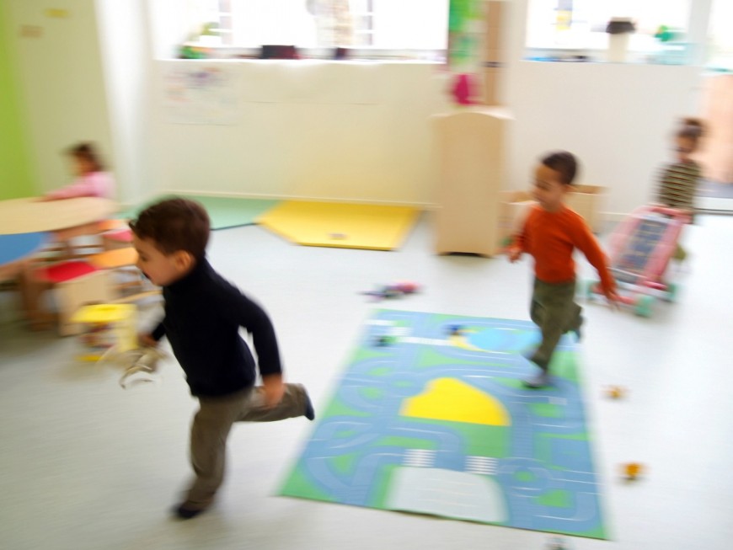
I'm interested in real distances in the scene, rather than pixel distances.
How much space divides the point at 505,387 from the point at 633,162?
8.22 feet

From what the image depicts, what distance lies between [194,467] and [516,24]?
11.5 ft

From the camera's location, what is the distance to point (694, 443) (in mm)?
2203

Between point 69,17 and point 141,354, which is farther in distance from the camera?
point 69,17

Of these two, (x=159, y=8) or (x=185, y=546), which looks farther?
(x=159, y=8)

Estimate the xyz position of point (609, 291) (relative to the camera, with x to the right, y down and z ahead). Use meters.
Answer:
(0.85, 0.06, 2.37)

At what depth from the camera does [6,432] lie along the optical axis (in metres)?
2.32

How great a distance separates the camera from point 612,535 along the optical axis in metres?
1.81

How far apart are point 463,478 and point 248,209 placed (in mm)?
3162

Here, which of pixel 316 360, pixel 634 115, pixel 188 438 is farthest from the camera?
pixel 634 115

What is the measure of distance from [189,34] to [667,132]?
3464 millimetres

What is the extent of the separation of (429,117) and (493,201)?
108 cm

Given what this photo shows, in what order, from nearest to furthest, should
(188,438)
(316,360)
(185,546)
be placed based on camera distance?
1. (185,546)
2. (188,438)
3. (316,360)

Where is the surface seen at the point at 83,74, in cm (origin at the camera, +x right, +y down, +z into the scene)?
(-192, -136, 460)

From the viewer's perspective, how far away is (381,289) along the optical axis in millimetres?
3408

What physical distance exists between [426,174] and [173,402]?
108 inches

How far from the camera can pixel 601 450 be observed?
215 cm

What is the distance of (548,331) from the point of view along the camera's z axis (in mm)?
2469

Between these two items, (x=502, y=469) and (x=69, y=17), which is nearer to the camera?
(x=502, y=469)

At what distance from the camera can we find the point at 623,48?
423 centimetres

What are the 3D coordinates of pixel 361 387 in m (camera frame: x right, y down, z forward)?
(-0.02, 0.42, 2.51)

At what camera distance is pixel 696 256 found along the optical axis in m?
3.89

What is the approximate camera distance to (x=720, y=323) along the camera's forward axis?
306cm
